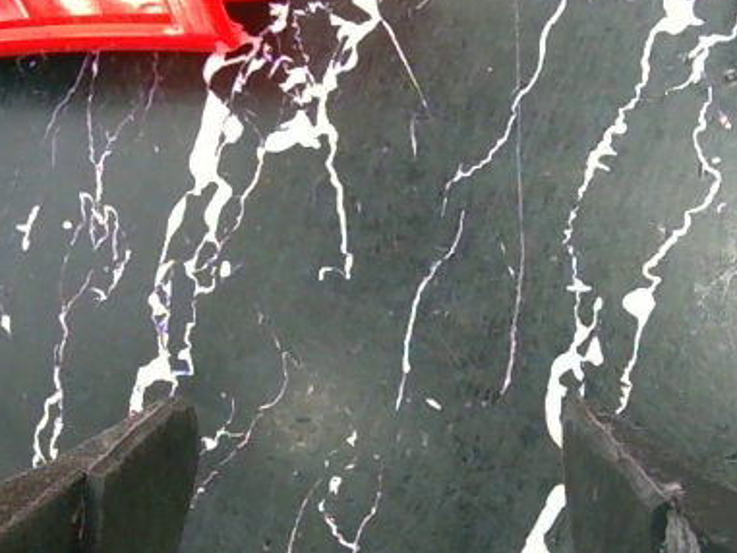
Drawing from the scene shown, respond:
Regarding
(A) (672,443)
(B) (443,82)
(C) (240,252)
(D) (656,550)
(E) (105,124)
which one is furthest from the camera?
(E) (105,124)

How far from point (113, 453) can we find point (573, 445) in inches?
2.86

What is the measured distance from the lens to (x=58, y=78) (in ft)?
1.00

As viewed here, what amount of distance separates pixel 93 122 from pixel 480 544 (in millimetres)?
191

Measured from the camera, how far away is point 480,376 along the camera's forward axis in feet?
0.68

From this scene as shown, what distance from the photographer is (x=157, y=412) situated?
13.4cm

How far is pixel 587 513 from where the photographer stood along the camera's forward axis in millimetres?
125

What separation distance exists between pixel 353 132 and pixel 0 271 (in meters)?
0.15

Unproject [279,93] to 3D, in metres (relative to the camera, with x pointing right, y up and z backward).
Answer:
(-0.026, 0.054, -0.254)

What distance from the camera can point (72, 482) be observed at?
0.10 metres

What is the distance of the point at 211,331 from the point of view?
9.99 inches

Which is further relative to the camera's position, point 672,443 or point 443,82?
point 443,82

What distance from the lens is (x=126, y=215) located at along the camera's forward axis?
10.97 inches

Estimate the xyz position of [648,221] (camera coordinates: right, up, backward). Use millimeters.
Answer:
(65, 13, -192)

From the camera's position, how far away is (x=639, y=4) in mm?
202

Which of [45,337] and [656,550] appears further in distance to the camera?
[45,337]

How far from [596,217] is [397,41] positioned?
3.06 inches

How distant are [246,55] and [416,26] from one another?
2.29 inches

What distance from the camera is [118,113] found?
0.29 metres

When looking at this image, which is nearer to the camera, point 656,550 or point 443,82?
point 656,550

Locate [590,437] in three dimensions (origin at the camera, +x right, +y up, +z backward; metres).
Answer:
(0.033, -0.024, -0.123)

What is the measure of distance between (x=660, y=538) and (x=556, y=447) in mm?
109

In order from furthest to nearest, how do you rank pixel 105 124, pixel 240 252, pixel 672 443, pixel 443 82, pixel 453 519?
pixel 105 124 → pixel 240 252 → pixel 443 82 → pixel 453 519 → pixel 672 443
